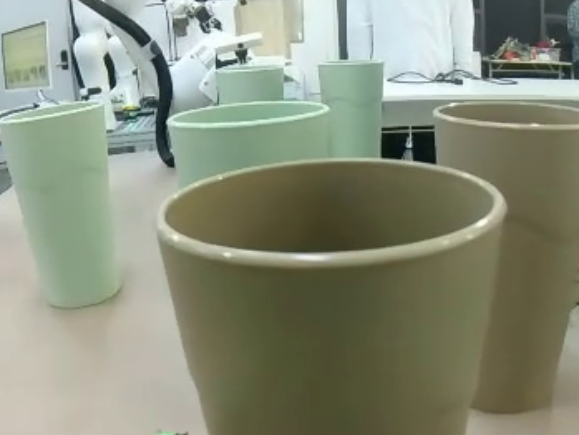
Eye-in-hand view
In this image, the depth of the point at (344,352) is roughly 109 millimetres.
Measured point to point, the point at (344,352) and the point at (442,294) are 21 millimetres apart.
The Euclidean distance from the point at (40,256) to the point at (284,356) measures 440 millimetres.
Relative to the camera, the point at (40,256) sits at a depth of 495 millimetres.
